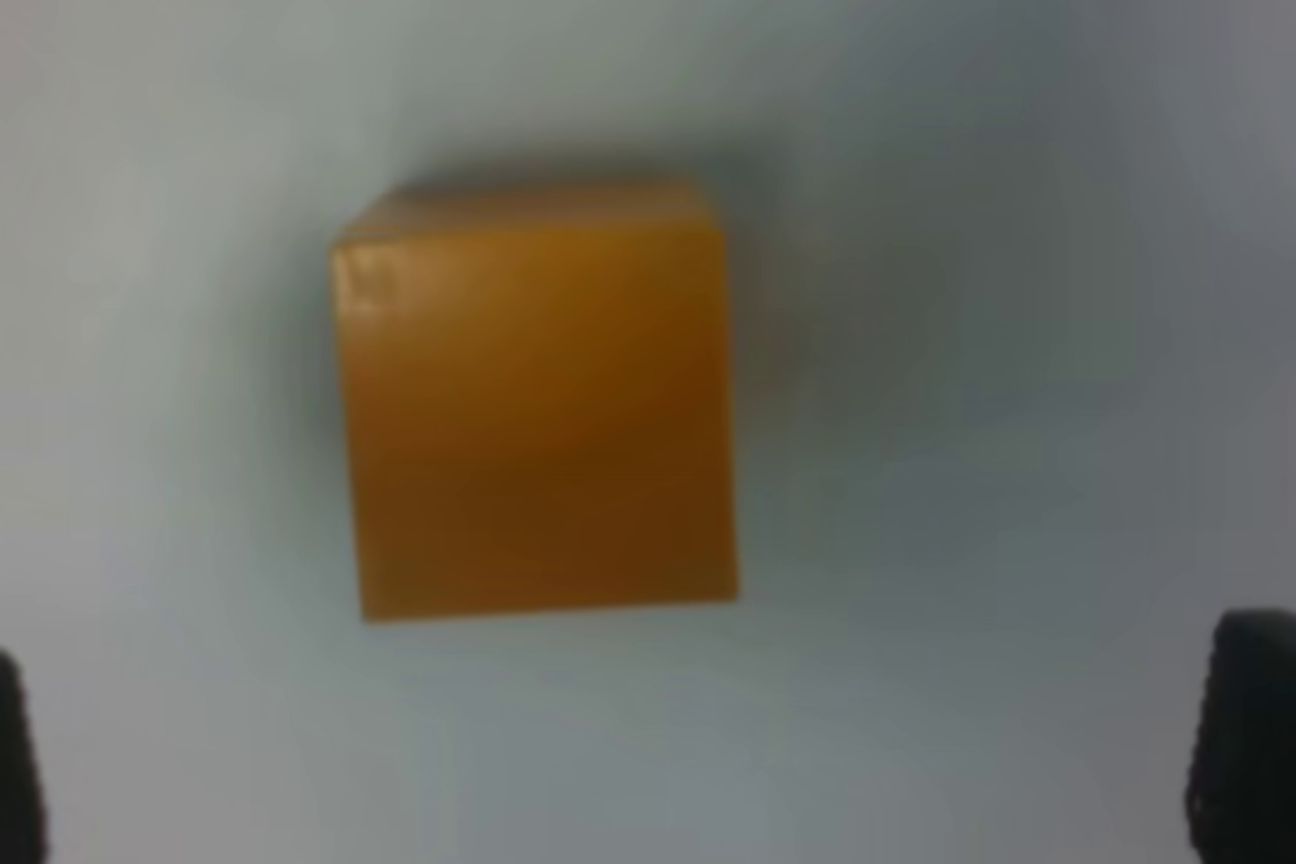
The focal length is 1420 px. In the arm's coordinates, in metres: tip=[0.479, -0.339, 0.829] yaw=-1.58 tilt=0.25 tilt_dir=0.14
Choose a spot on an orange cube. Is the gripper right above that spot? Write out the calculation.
Orange cube: pixel (538, 400)
Where the gripper would land: (579, 600)
Offset right in the picture ≈ -0.004 m
Offset up in the picture ≈ 0.021 m
Picture right, in the arm's axes = (cos(yaw), sin(yaw)) = (cos(-1.58), sin(-1.58)) = (-0.009, -1.000)
Picture up, in the arm's axes = (-sin(yaw), cos(yaw)) = (1.000, -0.009)
Move = offset right * picture right + offset up * picture up = -0.004 * (-0.009, -1.000) + 0.021 * (1.000, -0.009) = (0.021, 0.004) m
New position = tip + move = (0.479, -0.339) + (0.021, 0.004) = (0.500, -0.335) m
Distance to move = sqrt(0.021^2 + 0.004^2) = 0.021 m
Lined up (within 0.02 m)? 0.021 >= 0.02, so no
